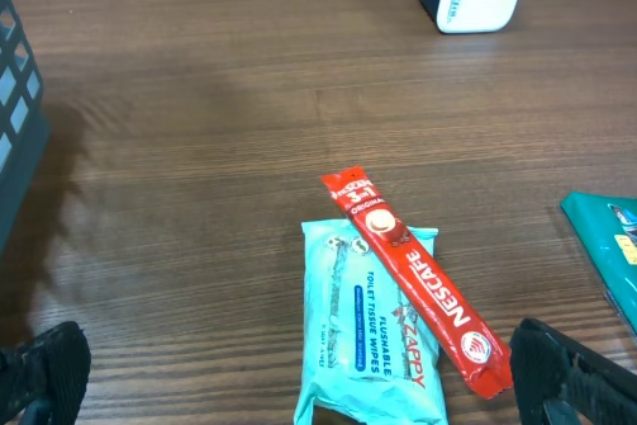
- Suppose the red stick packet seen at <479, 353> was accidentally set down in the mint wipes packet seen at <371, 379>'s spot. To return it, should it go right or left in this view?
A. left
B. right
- B
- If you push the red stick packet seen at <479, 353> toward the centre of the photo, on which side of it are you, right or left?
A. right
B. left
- A
